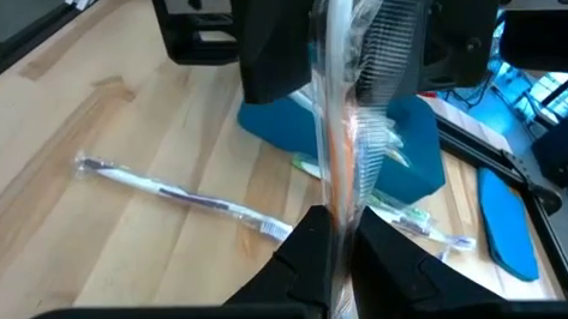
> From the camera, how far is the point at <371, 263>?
Roughly 7.7 centimetres
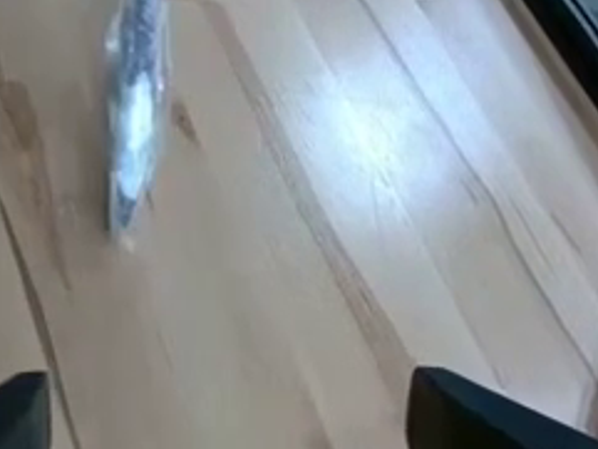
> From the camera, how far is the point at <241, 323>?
Roughly 28.0 centimetres
